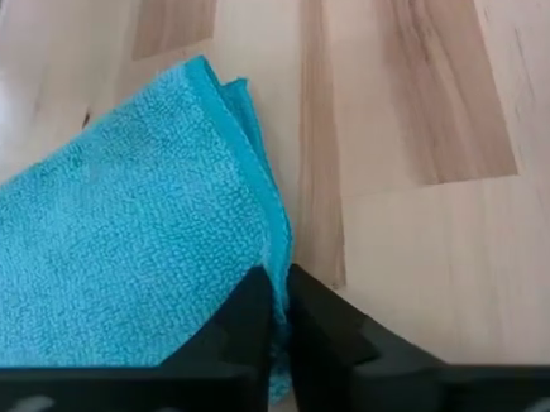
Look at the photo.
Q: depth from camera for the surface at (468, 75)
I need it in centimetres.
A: About 11.2 centimetres.
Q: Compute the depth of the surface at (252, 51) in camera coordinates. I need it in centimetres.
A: About 13.7 centimetres.
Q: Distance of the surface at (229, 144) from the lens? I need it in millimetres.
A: About 123 millimetres.
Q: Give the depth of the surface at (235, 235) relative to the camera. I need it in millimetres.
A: About 113 millimetres.
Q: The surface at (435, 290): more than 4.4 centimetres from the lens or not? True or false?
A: True.
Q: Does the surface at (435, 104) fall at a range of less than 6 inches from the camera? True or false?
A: True.
